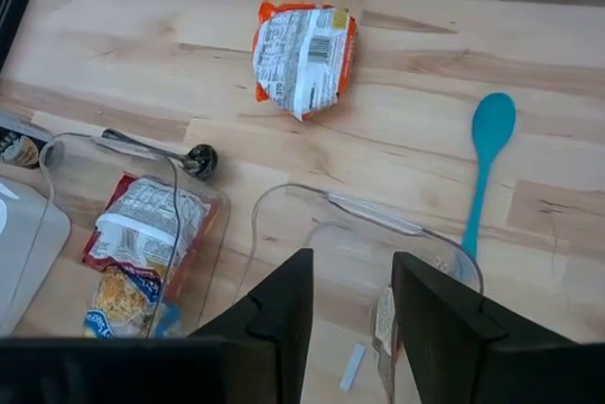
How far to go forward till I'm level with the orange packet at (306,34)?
31.8 centimeters ahead.

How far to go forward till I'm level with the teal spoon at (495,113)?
24.4 centimeters ahead.

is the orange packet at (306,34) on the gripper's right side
Nope.

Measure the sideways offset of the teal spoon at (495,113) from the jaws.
Probably 14.9 centimeters right.

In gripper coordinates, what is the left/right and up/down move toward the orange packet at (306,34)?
Move 2.7 centimeters left and 8.9 centimeters up.

